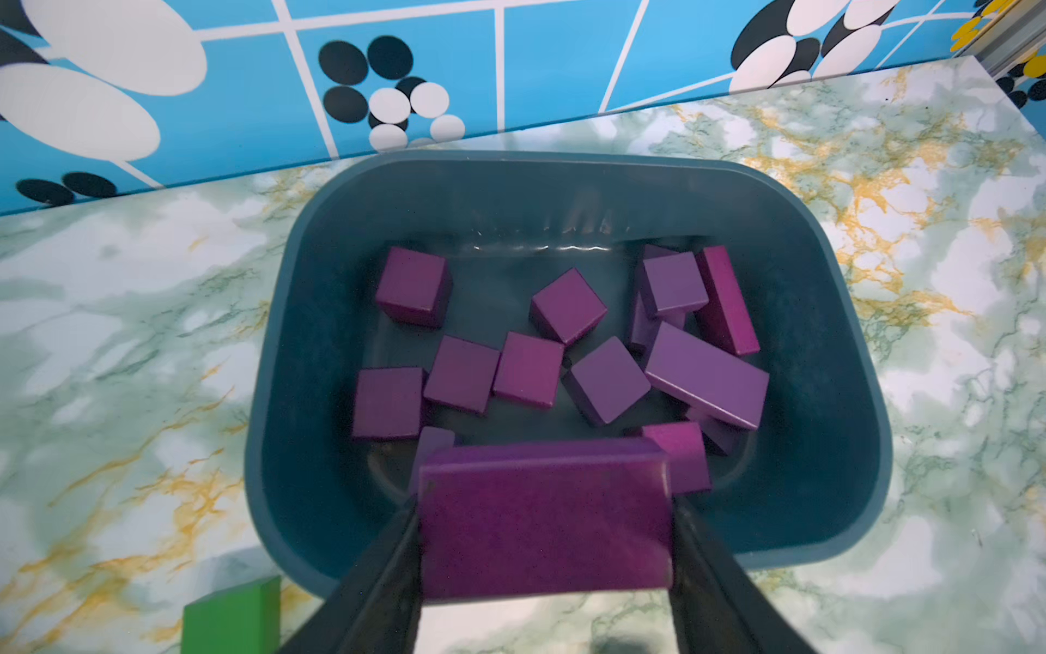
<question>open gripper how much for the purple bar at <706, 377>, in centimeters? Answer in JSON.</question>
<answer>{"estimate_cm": 3.0}</answer>
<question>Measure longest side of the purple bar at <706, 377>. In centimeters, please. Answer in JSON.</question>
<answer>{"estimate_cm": 6.0}</answer>
